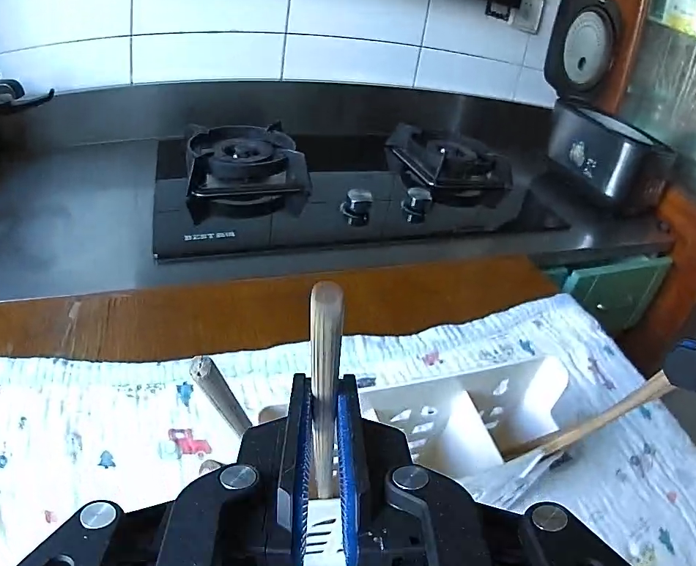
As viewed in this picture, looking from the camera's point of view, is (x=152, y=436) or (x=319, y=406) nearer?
(x=319, y=406)

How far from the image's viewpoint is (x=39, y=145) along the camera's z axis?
2.543 feet

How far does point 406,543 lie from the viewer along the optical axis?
69 mm

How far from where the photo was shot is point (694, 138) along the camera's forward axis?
880 mm

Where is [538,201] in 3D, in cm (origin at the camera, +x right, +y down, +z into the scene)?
(40.7, -17.2, 89.4)

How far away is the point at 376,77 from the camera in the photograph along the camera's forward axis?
0.997 metres

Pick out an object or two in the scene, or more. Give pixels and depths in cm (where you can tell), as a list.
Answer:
- wooden-handled utensil (323, 357): 11.2 cm
- cloth (64, 461): 30.3 cm
- gas hob (343, 190)
- wooden table (246, 306): 50.0 cm
- white slotted utensil holder (473, 408): 26.6 cm

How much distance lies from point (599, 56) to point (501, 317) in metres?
0.899

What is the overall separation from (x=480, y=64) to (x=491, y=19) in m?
0.130

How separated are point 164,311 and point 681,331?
1.194 metres

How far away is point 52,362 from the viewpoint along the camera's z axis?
0.377 meters

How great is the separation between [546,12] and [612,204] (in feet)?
1.892

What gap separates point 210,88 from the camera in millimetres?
865

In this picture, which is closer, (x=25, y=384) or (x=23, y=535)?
(x=23, y=535)

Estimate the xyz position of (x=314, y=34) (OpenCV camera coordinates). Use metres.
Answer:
(-0.068, -0.546, 0.886)

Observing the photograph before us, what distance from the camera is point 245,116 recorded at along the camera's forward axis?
0.929 meters

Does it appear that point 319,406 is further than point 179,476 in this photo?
No

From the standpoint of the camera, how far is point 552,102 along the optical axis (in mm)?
1197
